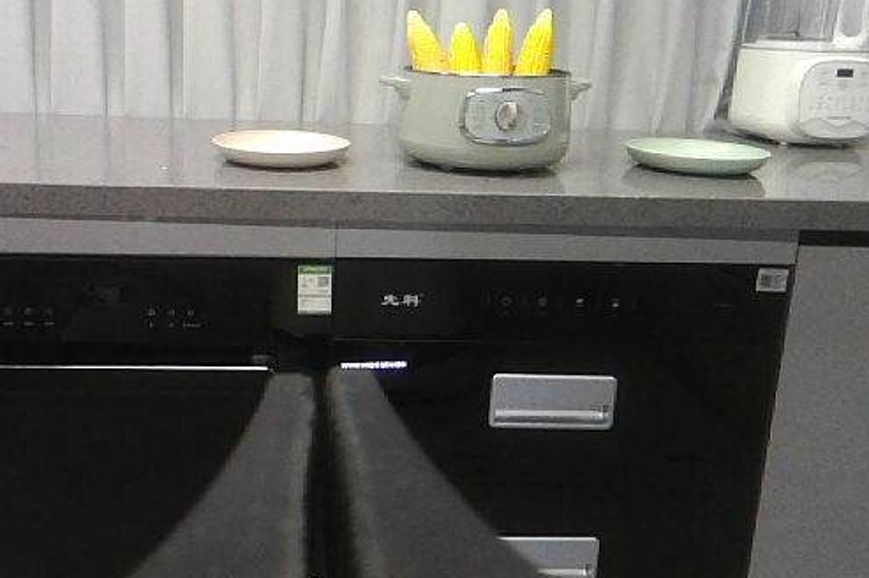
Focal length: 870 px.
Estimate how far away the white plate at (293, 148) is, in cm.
117.8
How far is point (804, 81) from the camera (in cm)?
147.3
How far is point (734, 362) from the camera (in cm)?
114.3
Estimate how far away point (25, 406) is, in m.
1.09
